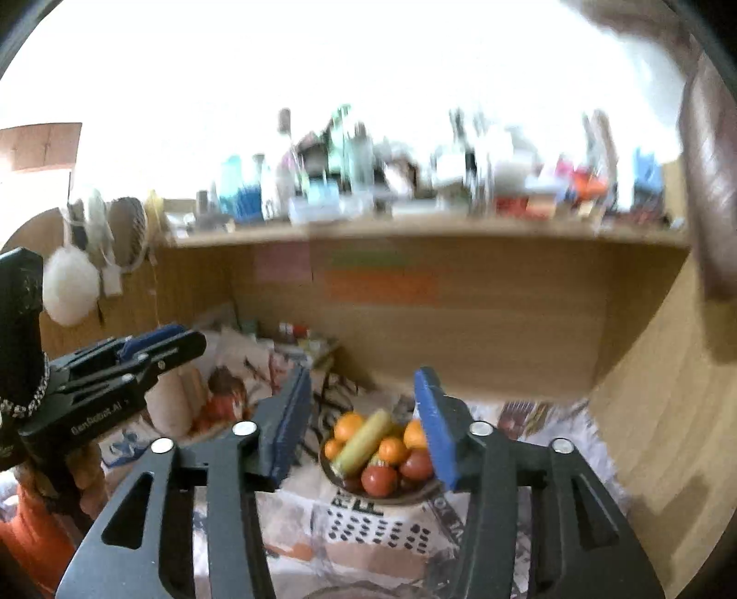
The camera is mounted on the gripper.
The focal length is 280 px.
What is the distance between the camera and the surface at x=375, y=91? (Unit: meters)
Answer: I'd estimate 0.418 m.
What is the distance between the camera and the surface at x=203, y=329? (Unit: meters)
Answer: I'd estimate 0.547 m.
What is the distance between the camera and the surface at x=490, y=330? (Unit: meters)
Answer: I'd estimate 0.444 m.
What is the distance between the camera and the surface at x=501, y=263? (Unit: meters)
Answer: I'd estimate 0.412 m.
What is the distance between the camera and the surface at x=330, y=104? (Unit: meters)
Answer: I'd estimate 0.453 m.
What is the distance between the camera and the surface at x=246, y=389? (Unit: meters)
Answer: I'd estimate 0.486 m.
